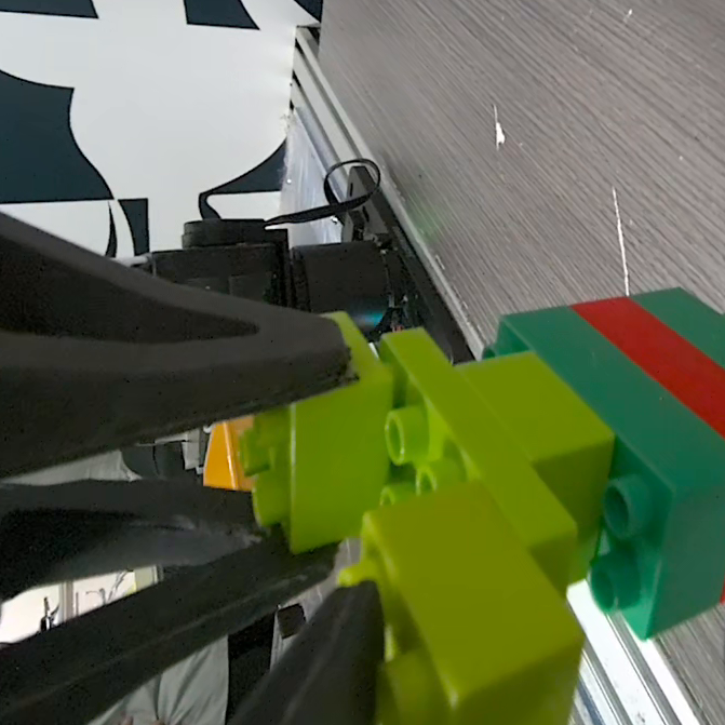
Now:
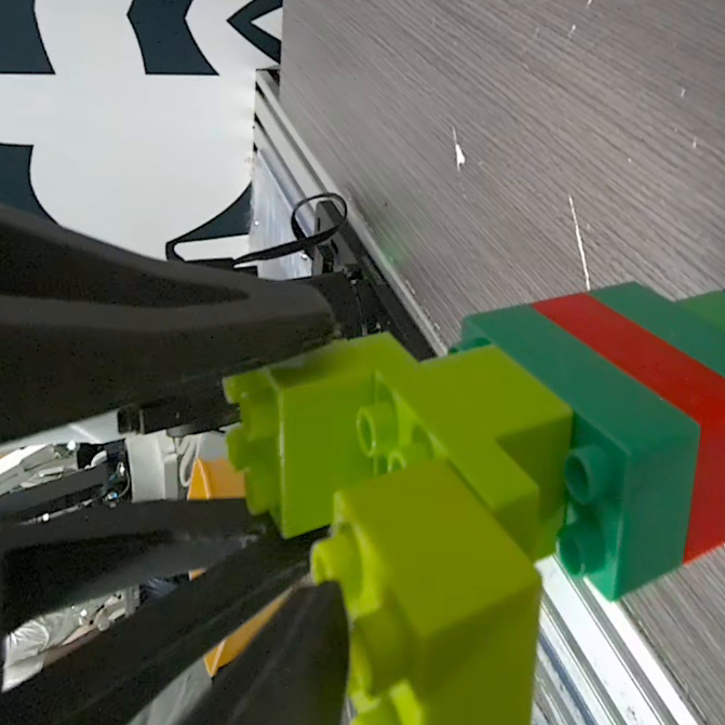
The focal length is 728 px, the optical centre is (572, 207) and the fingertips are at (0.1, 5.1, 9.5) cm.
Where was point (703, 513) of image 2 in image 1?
out of view
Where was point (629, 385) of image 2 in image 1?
[676, 411]
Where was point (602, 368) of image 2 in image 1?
[647, 389]
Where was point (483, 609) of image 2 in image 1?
[520, 671]
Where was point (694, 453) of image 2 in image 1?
out of view
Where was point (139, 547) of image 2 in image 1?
[141, 528]
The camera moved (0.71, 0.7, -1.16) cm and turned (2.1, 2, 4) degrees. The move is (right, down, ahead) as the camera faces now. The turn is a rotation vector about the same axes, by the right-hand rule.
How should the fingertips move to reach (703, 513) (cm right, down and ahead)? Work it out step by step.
Same point in image 1: out of view, so can't triangulate
Depth by eye ≈ 15.2 cm
Right of the camera ≈ 2.7 cm
Down from the camera ≈ 6.0 cm
Offset = (right, down, depth) - fingertips = (2.7, 6.0, 15.2) - (0.1, 5.1, 9.5) = (2.6, 0.9, 5.7) cm
If I closed now, would that point be between the fingertips? no
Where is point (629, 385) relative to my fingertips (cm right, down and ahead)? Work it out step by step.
Same point in image 1: (676, 411)
Lens distortion: small
Corrected for the turn = (676, 411) rotated by (-2.1, -2, -4) degrees = (666, 432)
Shift in y = 432 - 385 = 47 px
Pixels from centre = 432 - 207 = 225 px
Depth = (focal length * move down - pixels from centre * move ahead) / shift = (728 * 0.7 - 225 * (-1.16)) / 47 = (509.6 - (-261)) / 47 = 770.6 / 47 = 16.4 cm
Right of the camera ≈ 1.3 cm
Down from the camera ≈ 3.8 cm
Offset = (right, down, depth) - fingertips = (1.3, 3.8, 16.4) - (0.1, 5.1, 9.5) = (1.2, -1.3, 6.9) cm
If I closed now, would that point be between the fingertips? no
